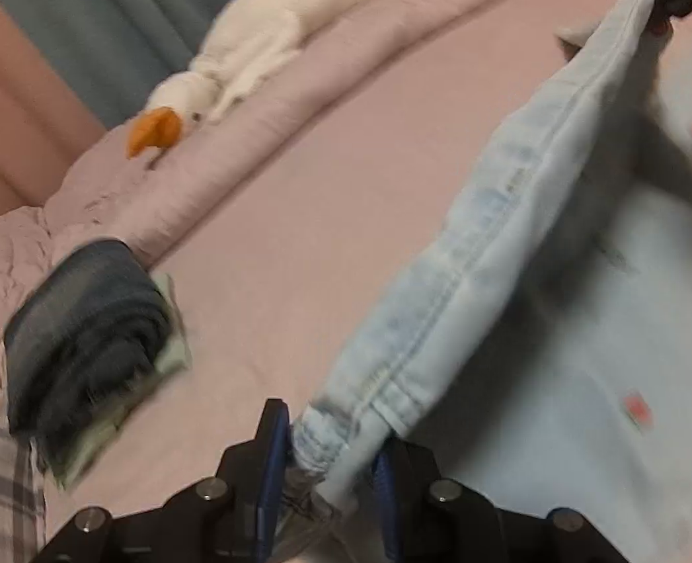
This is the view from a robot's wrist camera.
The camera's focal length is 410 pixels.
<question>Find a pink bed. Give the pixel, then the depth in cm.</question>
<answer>(x=304, y=223), 41.0 cm</answer>
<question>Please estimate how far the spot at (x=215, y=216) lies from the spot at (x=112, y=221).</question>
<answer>16.5 cm</answer>
